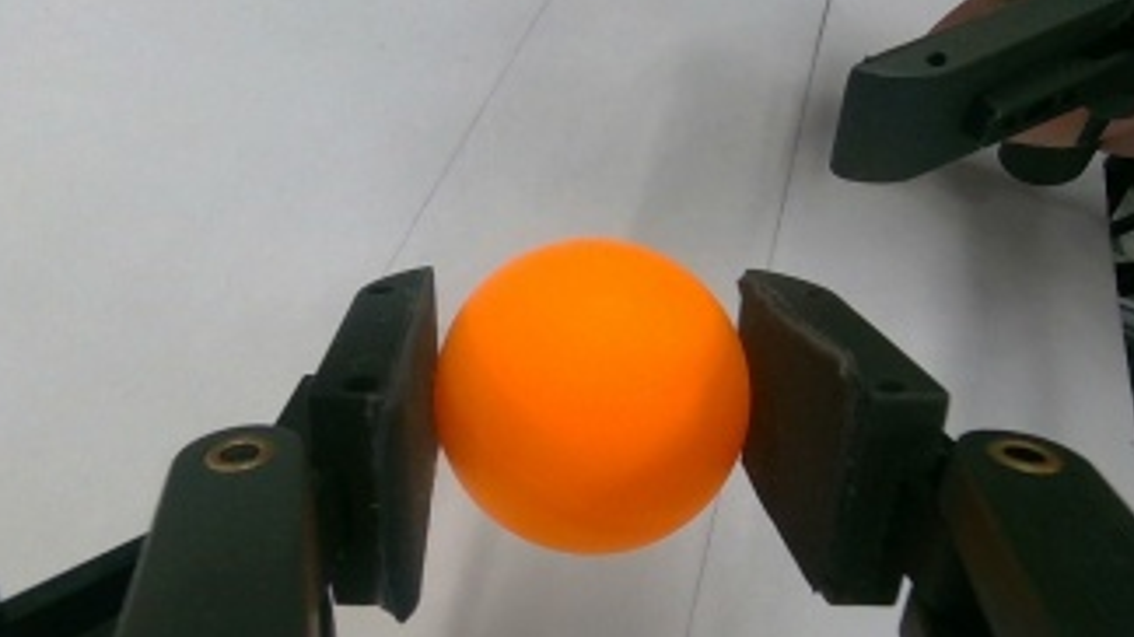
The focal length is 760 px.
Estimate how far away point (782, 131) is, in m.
0.25
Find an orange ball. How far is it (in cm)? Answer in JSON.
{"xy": [593, 379], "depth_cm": 7.8}
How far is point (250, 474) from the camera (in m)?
0.07
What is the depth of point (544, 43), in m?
0.25
